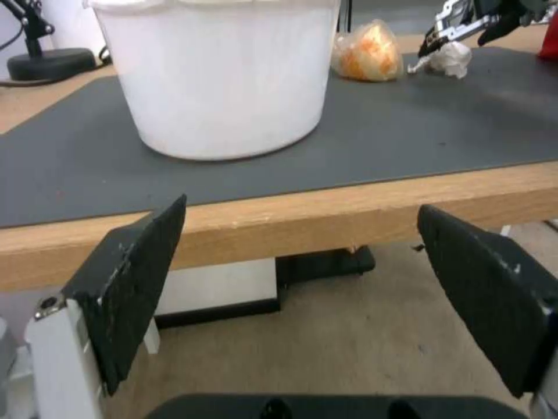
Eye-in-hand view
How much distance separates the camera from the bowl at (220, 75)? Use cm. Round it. 20cm
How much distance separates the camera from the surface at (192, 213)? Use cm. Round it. 19cm
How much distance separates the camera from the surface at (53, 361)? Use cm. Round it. 6cm
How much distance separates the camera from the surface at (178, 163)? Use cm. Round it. 24cm
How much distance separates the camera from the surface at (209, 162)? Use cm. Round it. 24cm
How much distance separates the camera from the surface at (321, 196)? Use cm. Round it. 20cm
